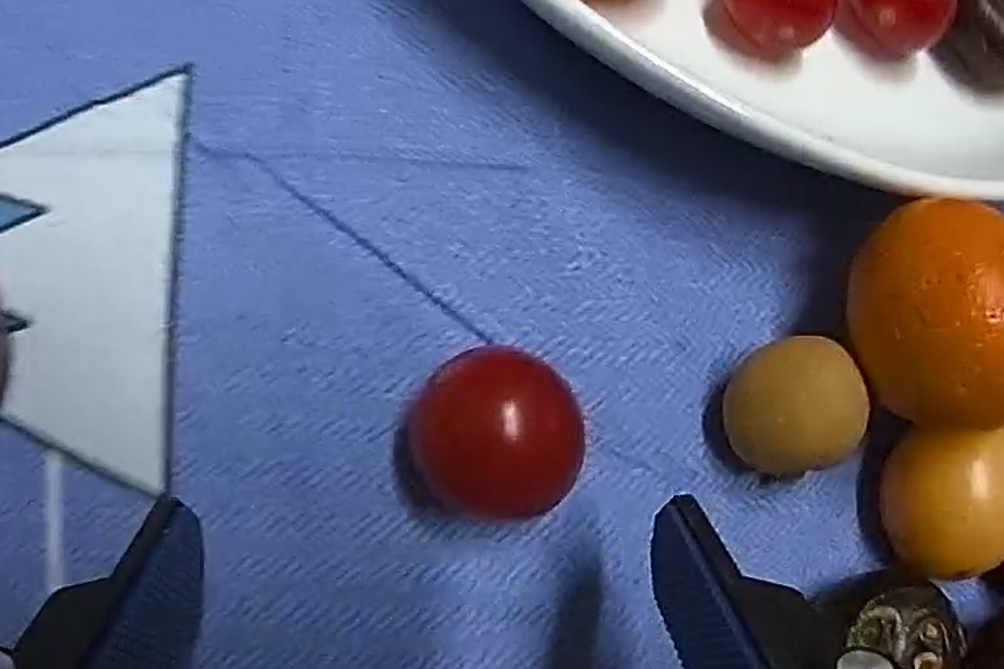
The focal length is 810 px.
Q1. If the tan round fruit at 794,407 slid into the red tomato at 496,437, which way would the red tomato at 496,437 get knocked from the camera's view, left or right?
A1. left

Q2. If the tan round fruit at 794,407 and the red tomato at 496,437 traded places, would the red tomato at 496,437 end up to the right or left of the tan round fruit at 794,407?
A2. right

